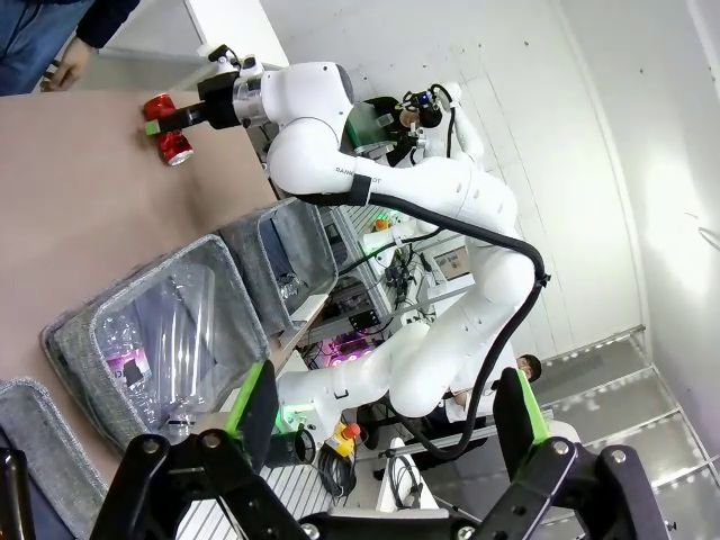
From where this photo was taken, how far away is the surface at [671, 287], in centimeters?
Approx. 238.9 cm.

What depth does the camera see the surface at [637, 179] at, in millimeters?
Approx. 2502 mm.

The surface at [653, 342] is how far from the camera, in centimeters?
Approx. 295.3 cm.

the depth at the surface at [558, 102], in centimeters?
Approx. 285.2 cm.

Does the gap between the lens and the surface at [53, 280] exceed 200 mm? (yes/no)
Yes.

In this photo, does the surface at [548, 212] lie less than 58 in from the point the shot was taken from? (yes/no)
No.

